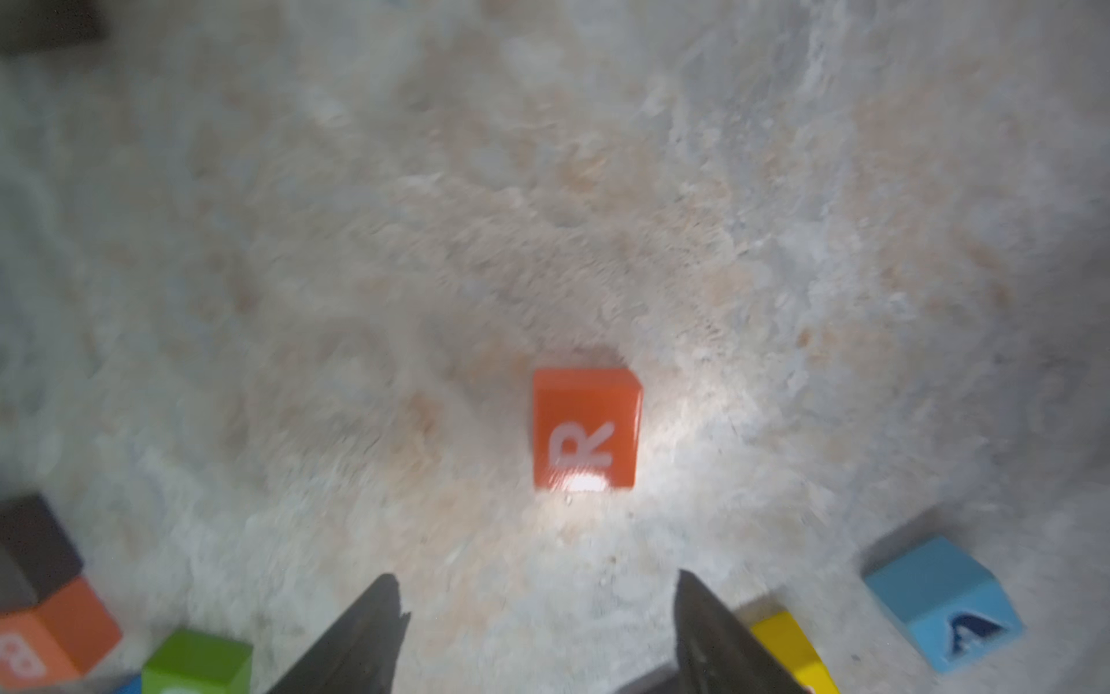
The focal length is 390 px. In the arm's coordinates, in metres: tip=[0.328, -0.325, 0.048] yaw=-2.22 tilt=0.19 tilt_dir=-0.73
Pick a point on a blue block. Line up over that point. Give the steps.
Blue block: pixel (942, 598)
Going straight down, the gripper lands at: (538, 504)
Gap right in the picture ≈ 0.130 m
Gap up in the picture ≈ -0.027 m
Picture right, in the arm's axes = (cos(yaw), sin(yaw)) = (cos(-2.22), sin(-2.22)) = (-0.605, -0.797)
Picture up, in the arm's axes = (-sin(yaw), cos(yaw)) = (0.797, -0.605)
Move = gap right × picture right + gap up × picture up = 0.130 × (-0.605, -0.797) + (-0.027) × (0.797, -0.605) = (-0.100, -0.087) m
New position = tip + move = (0.328, -0.325) + (-0.100, -0.087) = (0.228, -0.412) m
Distance to move = √((-0.100)² + (-0.087)²) = 0.133 m
Lined up already (within 0.02 m)? 0.133 ≥ 0.02, so no
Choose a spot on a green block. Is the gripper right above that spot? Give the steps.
Green block: pixel (198, 663)
Going straight down, the gripper lands at: (538, 504)
Gap right in the picture ≈ -0.120 m
Gap up in the picture ≈ -0.057 m
Picture right, in the arm's axes = (cos(yaw), sin(yaw)) = (cos(-2.22), sin(-2.22)) = (-0.605, -0.797)
Picture up, in the arm's axes = (-sin(yaw), cos(yaw)) = (0.797, -0.605)
Move = gap right × picture right + gap up × picture up = -0.120 × (-0.605, -0.797) + (-0.057) × (0.797, -0.605) = (0.027, 0.130) m
New position = tip + move = (0.328, -0.325) + (0.027, 0.130) = (0.355, -0.195) m
Distance to move = √(0.027² + 0.130²) = 0.133 m
Lined up (within 0.02 m)? 0.133 ≥ 0.02, so no
